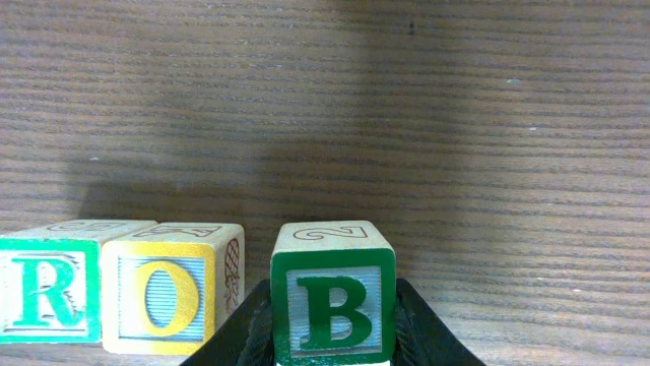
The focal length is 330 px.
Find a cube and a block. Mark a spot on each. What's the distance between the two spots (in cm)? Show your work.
Cube: at (173, 264), depth ~ 8.3 cm
Block: at (332, 259), depth ~ 7.7 cm
Gap in the image plane ~ 4.0 cm
Depth gap = 8.3 - 7.7 = 0.6 cm
Straight-line distance = sqrt(gap in the image plane**2 + depth gap**2) = sqrt(4.0**2 + 0.6**2) = 4.0 cm
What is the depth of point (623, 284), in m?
0.113
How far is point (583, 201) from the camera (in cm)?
11.2
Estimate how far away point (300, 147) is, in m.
0.112
